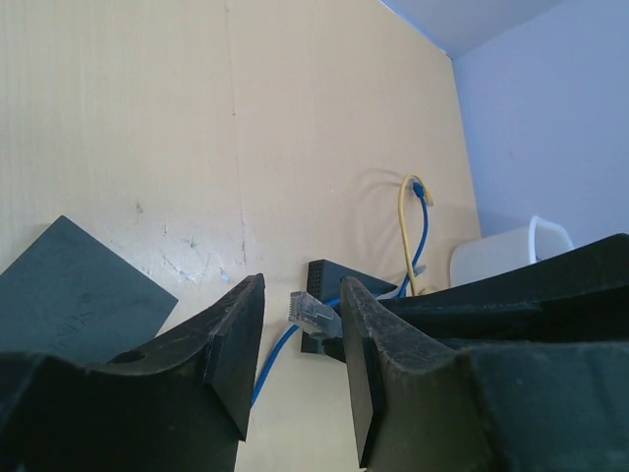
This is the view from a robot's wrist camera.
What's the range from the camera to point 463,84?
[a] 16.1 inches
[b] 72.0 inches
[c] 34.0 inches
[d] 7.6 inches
[c]
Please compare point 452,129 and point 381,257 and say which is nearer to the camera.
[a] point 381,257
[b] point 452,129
[a]
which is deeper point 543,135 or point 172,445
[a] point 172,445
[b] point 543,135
[b]
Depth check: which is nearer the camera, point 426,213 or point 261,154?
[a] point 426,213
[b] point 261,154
[b]
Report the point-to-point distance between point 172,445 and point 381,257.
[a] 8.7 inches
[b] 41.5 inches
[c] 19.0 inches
[c]
